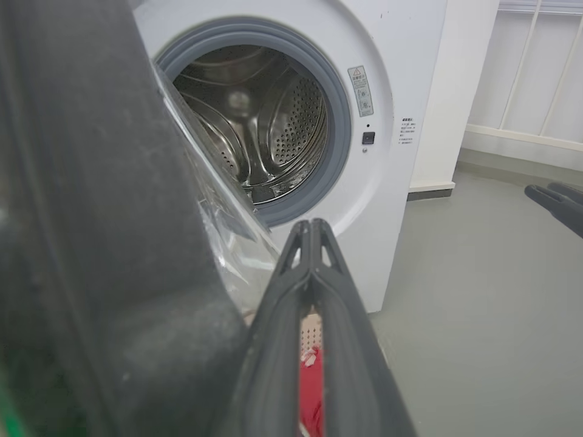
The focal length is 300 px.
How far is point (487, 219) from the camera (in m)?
1.25
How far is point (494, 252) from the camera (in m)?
1.06
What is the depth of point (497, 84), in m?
1.64
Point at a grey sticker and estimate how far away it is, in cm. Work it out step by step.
Pixel: (359, 91)
Edges: (355, 67), (368, 114)
Size in pixels = √((368 - 355)² + (114 - 67)²) = 49 px
Actual size ≈ 7.9 cm
Depth = focal length × actual size / size in pixels = 300 × 7.9 / 49 = 48.4 cm
